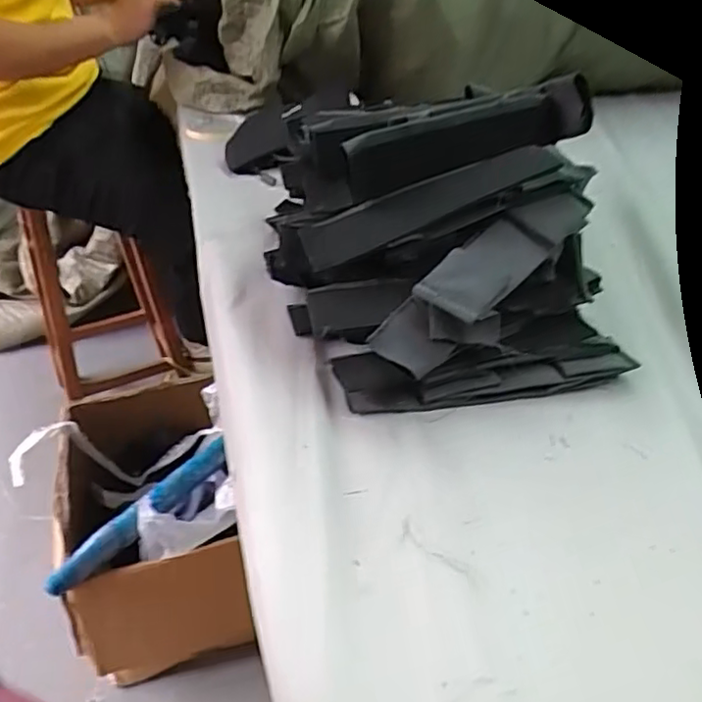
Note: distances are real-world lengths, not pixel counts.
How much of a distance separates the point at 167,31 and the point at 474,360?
1332 mm

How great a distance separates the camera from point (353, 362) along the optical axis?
46.3 centimetres

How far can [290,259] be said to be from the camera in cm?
47.2

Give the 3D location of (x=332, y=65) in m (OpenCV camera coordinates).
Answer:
(-0.024, -0.377, 0.864)

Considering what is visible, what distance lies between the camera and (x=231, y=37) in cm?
100.3

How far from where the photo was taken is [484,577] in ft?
1.115

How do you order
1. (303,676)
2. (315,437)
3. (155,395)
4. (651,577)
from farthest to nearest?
(155,395)
(315,437)
(651,577)
(303,676)

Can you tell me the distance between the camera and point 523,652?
30.6 centimetres

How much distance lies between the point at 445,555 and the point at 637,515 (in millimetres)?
112

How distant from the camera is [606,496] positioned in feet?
1.242

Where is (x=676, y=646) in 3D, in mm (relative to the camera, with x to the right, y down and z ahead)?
(151, 137, 304)

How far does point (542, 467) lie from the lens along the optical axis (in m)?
0.397

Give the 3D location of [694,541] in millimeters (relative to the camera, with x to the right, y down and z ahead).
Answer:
(184, 102, 351)

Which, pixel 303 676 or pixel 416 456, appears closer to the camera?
pixel 303 676

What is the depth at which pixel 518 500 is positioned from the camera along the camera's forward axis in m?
0.377

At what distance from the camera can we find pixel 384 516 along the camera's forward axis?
0.366 m

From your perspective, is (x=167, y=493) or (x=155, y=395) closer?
(x=167, y=493)

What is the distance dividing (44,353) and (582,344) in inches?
60.72

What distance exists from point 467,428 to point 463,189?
175 mm

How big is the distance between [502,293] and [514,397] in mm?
74

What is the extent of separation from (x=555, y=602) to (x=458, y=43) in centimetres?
75.8

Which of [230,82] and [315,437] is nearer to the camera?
[315,437]

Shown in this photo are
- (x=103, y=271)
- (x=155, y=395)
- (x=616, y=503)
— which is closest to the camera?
(x=616, y=503)
